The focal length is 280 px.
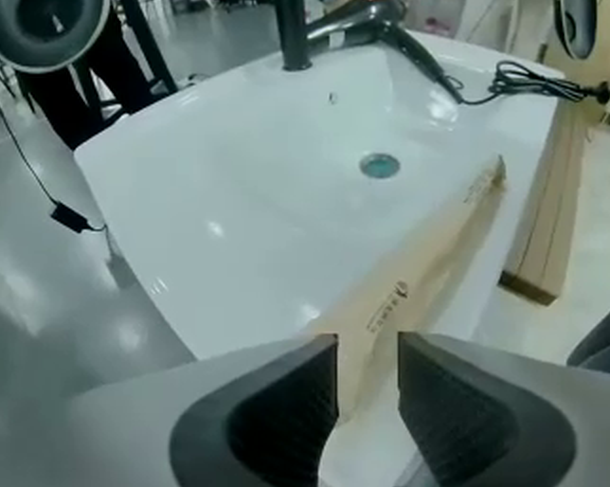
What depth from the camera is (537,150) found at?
20.9cm

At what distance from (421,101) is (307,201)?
0.277 meters

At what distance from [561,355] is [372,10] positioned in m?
1.129

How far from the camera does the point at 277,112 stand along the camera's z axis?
34.4 centimetres

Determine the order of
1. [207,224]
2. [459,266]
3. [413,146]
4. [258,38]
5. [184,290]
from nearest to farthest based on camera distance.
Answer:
[459,266]
[184,290]
[207,224]
[413,146]
[258,38]

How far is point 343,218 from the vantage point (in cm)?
33.6

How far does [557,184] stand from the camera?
949mm

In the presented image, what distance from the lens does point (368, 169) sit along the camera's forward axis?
0.379 m

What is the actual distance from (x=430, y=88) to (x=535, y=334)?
2.912ft

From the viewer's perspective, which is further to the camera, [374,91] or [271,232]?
[374,91]

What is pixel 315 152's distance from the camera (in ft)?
1.192

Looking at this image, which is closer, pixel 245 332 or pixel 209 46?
pixel 245 332

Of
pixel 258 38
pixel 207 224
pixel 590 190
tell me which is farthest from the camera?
pixel 258 38

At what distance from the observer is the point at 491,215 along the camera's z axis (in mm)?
177

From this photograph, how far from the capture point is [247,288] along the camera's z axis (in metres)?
0.187

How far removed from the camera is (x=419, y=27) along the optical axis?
62.43 inches

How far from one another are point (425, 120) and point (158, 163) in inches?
15.45

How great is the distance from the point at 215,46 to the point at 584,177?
3032mm

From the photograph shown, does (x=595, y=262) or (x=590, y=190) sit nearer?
(x=595, y=262)

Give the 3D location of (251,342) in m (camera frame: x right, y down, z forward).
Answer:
(-0.030, 0.054, 0.161)

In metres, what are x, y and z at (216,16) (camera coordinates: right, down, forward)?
(-1.312, -2.873, 3.083)

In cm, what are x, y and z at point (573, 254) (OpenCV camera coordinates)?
(108.6, 9.8, 87.8)

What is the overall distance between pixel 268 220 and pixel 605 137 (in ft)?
7.877
